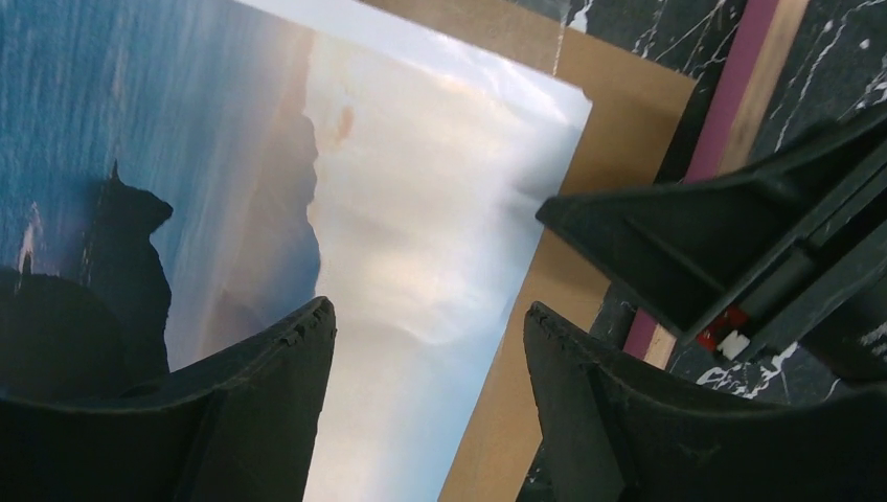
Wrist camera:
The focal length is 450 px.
please estimate depth for the blue sea
Answer in cm. 19.0 cm
how far is the blue sea off the gripper centerline, left or right? Answer in cm. left by 12.2 cm
